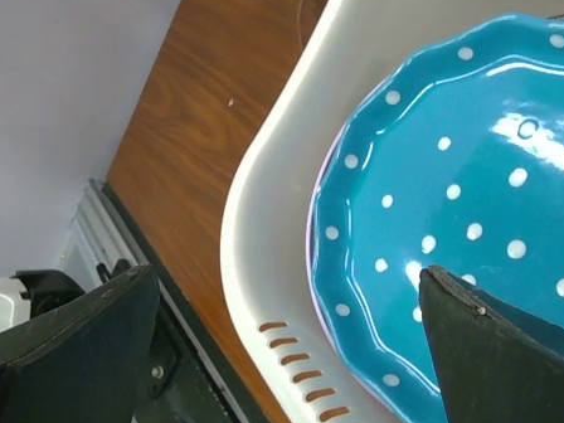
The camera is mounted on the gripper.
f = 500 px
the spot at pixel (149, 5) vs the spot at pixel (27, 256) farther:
spot at pixel (27, 256)
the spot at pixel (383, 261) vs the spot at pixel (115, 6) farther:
spot at pixel (115, 6)
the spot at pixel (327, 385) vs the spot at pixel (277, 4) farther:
spot at pixel (277, 4)
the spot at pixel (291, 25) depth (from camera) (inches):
20.6
